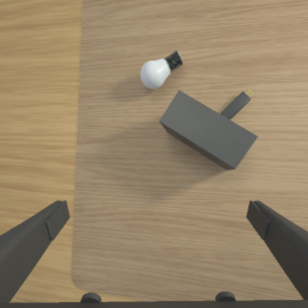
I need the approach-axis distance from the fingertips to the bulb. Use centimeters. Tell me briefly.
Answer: Roughly 14 centimeters ahead of the tips.
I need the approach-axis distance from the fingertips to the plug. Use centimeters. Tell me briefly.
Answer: Roughly 12 centimeters ahead of the tips.
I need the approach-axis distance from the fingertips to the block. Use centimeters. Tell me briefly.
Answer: Roughly 8 centimeters ahead of the tips.
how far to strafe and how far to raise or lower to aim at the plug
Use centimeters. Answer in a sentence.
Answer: You'd go 9 centimeters to the right and 5 centimeters up.
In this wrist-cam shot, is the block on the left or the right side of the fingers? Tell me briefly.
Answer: Looks like right.
